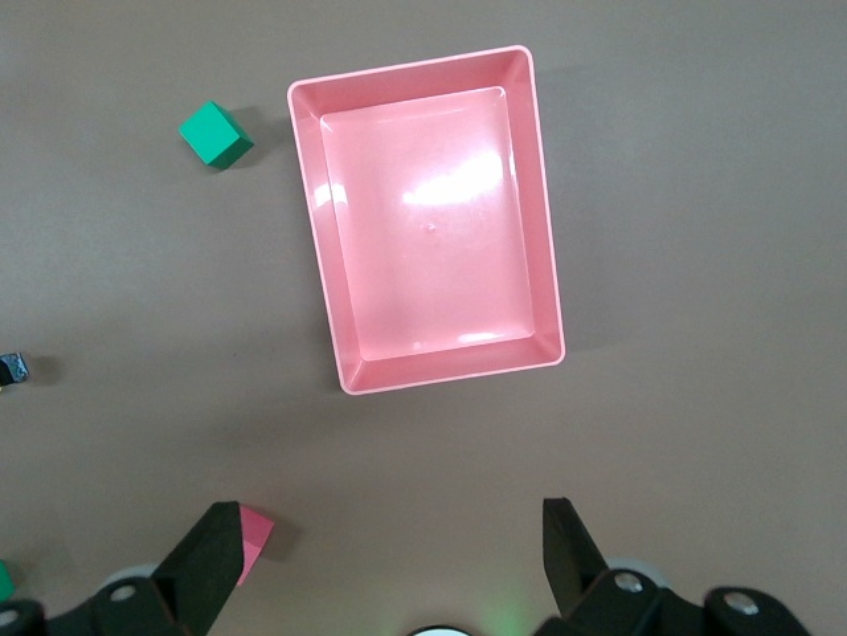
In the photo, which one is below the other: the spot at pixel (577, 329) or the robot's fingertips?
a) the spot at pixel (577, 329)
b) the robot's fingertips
b) the robot's fingertips
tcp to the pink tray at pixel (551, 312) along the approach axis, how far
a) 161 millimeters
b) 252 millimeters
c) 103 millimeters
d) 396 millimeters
d) 396 millimeters
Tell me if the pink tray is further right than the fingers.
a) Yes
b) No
a) Yes
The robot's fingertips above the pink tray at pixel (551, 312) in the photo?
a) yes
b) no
b) no
